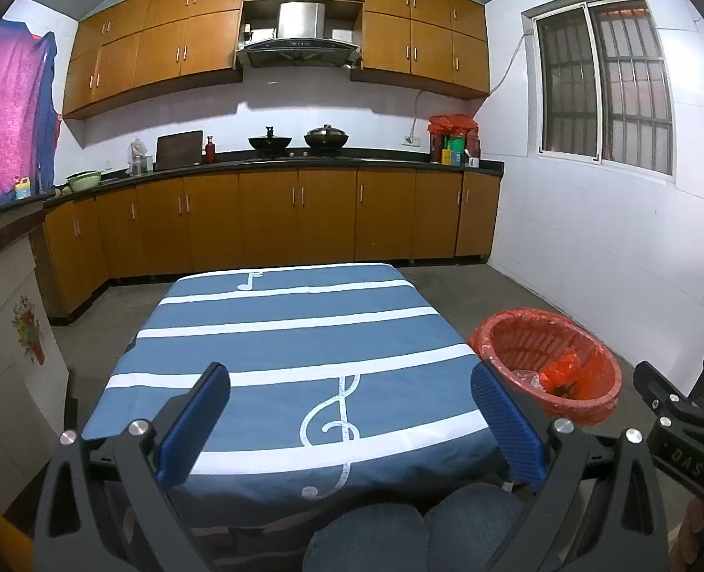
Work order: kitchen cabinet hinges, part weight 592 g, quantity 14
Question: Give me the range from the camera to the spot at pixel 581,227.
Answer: ~52.4 inches

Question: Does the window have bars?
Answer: Yes, it does.

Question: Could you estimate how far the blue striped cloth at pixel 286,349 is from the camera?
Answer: ~16.3 inches

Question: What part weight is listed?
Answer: 592 g

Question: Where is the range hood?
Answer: The range hood is on the wall above the two dark pans.

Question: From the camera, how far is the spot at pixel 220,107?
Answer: ~73.4 inches

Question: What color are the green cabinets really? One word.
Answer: Brown

